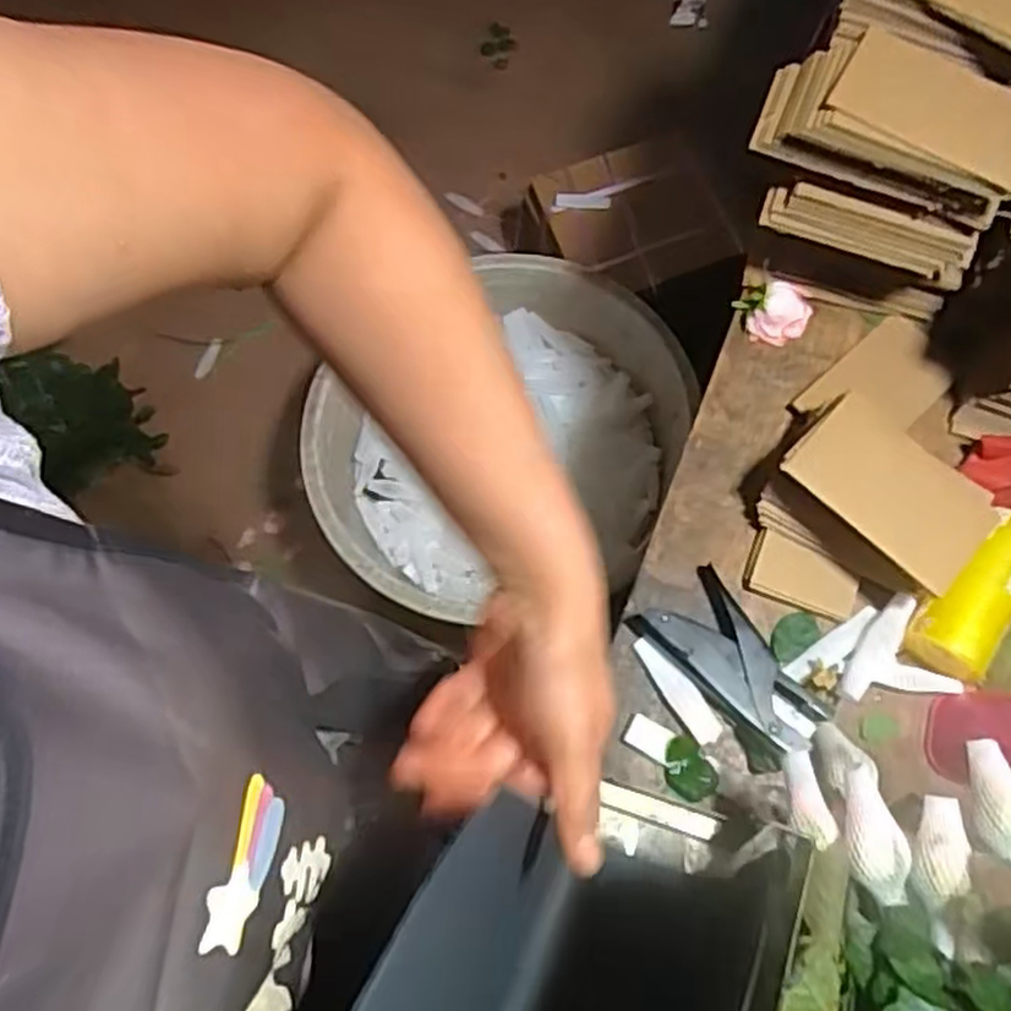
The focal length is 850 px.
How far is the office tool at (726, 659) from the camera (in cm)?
62.5
